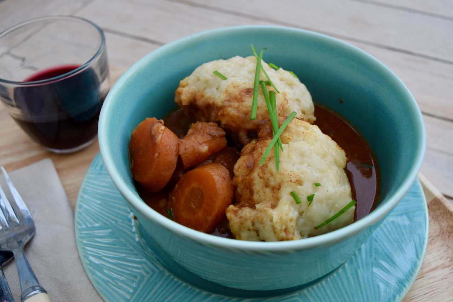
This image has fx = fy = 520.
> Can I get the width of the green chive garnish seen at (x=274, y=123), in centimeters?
Maybe 0.3 cm.
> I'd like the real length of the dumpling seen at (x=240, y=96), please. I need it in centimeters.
It comes to about 7.2 cm.
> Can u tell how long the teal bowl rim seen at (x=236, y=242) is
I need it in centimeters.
around 13.3 cm
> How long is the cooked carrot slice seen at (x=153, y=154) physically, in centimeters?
It comes to about 3.7 cm.
